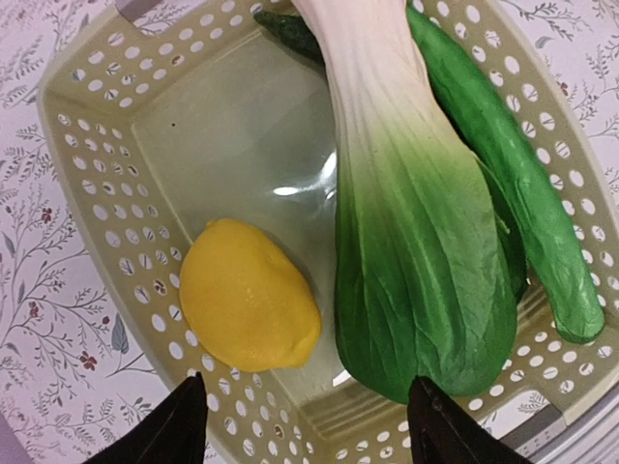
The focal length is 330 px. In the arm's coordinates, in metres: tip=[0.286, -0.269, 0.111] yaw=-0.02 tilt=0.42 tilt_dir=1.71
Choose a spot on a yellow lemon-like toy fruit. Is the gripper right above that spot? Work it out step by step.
Yellow lemon-like toy fruit: pixel (249, 307)
Going straight down, the gripper lands at: (316, 331)
Gap right in the image ≈ -0.030 m
Gap up in the image ≈ 0.014 m
Image right, in the arm's axes = (cos(yaw), sin(yaw)) = (cos(-0.02), sin(-0.02)) = (1.000, -0.020)
Image up, in the arm's axes = (-sin(yaw), cos(yaw)) = (0.020, 1.000)
Move = gap right × image right + gap up × image up = -0.030 × (1.000, -0.020) + 0.014 × (0.020, 1.000) = (-0.030, 0.015) m
Goal = tip + move = (0.286, -0.269) + (-0.030, 0.015) = (0.256, -0.254) m
Length of the move = √((-0.030)² + 0.015²) = 0.034 m
Lined up (within 0.02 m)? 0.034 ≥ 0.02, so no
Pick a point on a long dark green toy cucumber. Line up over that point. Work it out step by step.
Long dark green toy cucumber: pixel (513, 185)
Going straight down, the gripper lands at: (316, 331)
Gap right in the image ≈ 0.094 m
Gap up in the image ≈ 0.070 m
Image right, in the arm's axes = (cos(yaw), sin(yaw)) = (cos(-0.02), sin(-0.02)) = (1.000, -0.020)
Image up, in the arm's axes = (-sin(yaw), cos(yaw)) = (0.020, 1.000)
Move = gap right × image right + gap up × image up = 0.094 × (1.000, -0.020) + 0.070 × (0.020, 1.000) = (0.095, 0.068) m
Goal = tip + move = (0.286, -0.269) + (0.095, 0.068) = (0.381, -0.201) m
Length of the move = √(0.095² + 0.068²) = 0.117 m
Lined up before the move (within 0.02 m)? 0.117 ≥ 0.02, so no
